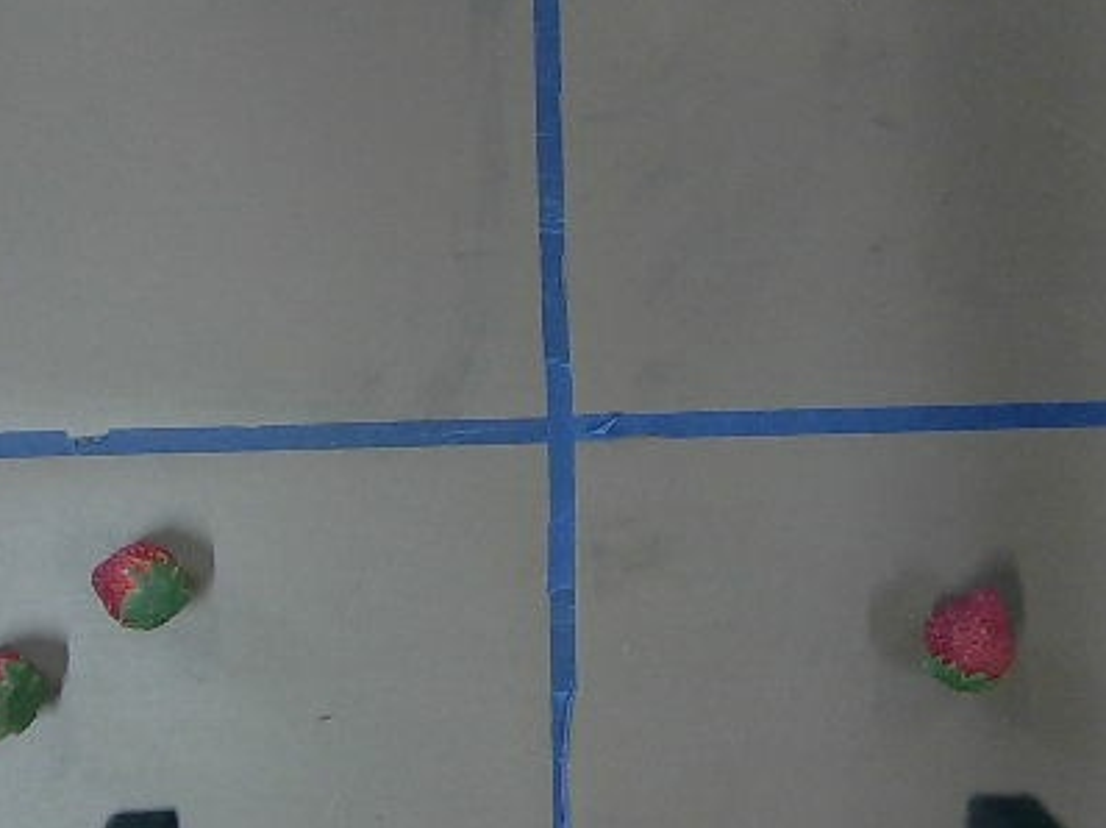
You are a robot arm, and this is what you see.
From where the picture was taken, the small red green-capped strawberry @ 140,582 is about 46.8 cm away.
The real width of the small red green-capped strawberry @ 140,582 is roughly 2.9 cm.
